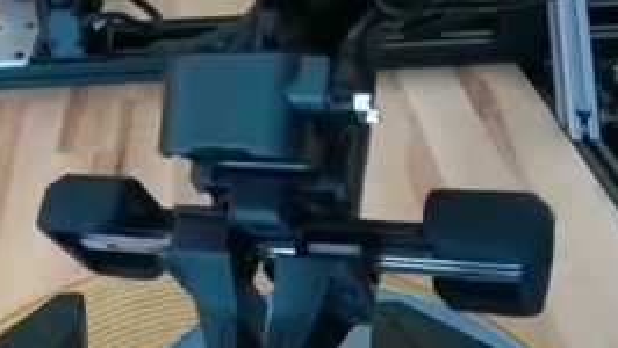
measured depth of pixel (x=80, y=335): 91 mm
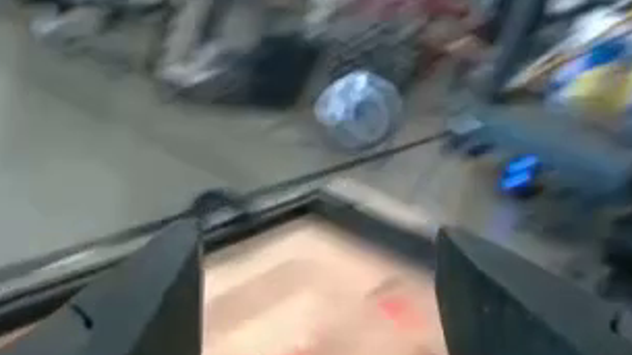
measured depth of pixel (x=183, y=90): 3678 mm
